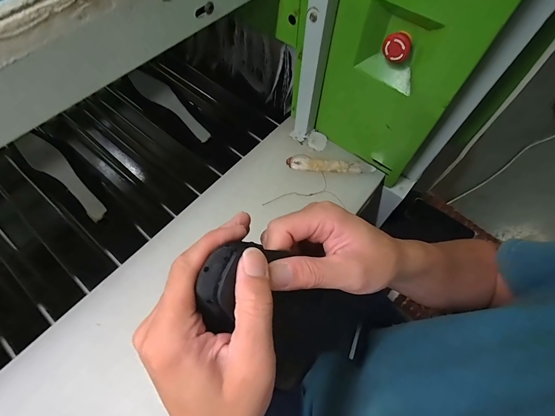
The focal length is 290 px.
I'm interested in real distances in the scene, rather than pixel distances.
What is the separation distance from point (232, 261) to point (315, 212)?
3.19 inches

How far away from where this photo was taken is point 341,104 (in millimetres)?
490

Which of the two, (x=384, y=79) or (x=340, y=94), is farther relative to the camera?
(x=340, y=94)

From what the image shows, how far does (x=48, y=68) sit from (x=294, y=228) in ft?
1.014

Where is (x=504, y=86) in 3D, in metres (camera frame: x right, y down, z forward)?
(0.328, -0.176, 0.420)

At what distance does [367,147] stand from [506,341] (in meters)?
0.380

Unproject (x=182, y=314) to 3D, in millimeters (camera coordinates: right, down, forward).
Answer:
(-55, 62, 169)

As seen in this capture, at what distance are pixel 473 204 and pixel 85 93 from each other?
197.2cm

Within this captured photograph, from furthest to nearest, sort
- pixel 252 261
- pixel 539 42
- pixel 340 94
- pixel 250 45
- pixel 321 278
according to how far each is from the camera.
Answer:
1. pixel 250 45
2. pixel 340 94
3. pixel 539 42
4. pixel 321 278
5. pixel 252 261

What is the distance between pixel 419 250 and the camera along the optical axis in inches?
10.82

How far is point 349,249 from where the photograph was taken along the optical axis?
23.0 centimetres

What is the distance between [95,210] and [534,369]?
62.1 cm

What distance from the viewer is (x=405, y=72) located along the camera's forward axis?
41.6 centimetres

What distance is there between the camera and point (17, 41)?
24.1 cm

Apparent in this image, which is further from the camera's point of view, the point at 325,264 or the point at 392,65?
the point at 392,65

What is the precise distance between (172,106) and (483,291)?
0.632 metres

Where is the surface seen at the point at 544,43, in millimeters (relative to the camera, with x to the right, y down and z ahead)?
(329, -203, 357)

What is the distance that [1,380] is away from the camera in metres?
0.396

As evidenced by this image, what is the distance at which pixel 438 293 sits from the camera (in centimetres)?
32.7

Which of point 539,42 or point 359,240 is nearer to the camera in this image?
point 359,240

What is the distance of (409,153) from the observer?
49.8 centimetres

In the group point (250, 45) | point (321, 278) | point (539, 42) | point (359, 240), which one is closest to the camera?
point (321, 278)

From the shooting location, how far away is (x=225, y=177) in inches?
22.96
